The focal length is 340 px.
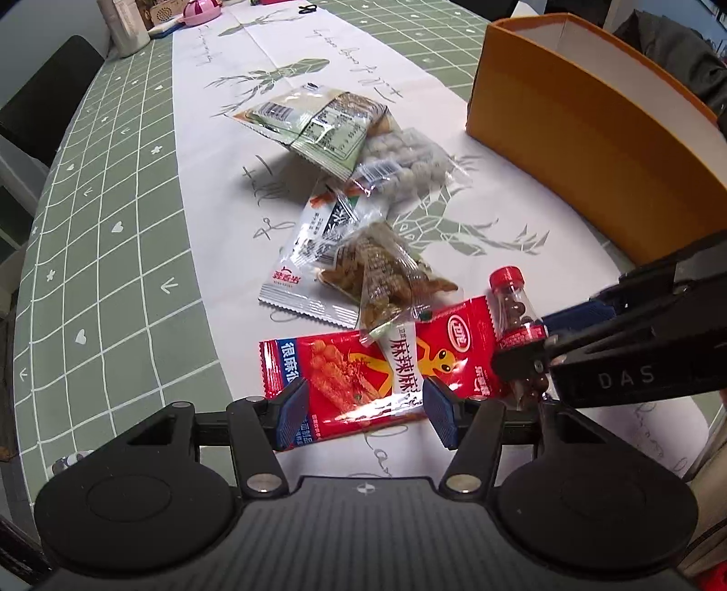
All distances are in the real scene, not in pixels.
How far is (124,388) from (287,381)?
128 mm

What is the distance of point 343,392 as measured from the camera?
182mm

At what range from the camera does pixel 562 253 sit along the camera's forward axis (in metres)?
0.23

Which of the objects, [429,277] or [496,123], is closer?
[429,277]

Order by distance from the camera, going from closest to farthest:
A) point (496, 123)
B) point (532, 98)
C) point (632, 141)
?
1. point (632, 141)
2. point (532, 98)
3. point (496, 123)

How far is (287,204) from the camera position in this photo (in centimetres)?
25.0

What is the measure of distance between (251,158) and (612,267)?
32.4cm

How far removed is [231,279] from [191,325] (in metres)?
0.04

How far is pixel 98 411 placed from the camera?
0.18m

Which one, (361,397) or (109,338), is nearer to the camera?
(361,397)

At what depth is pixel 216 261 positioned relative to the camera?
23.0 centimetres

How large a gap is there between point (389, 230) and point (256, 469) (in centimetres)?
16.9

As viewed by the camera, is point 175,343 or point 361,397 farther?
point 175,343

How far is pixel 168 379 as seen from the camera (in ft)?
0.64

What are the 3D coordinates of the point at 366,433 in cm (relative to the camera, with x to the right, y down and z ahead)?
(0.0, 7.2, 18.0)

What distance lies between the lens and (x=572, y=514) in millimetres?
44

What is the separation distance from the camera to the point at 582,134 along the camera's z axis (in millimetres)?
191

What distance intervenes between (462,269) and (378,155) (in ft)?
0.34

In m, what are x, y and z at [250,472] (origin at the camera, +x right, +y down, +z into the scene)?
(-0.025, 0.036, 0.063)

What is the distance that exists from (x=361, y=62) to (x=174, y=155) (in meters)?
0.25

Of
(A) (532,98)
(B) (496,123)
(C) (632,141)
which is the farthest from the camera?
(B) (496,123)

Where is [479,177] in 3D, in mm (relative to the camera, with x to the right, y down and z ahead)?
(95, -106, 259)

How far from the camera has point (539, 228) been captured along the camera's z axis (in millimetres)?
238
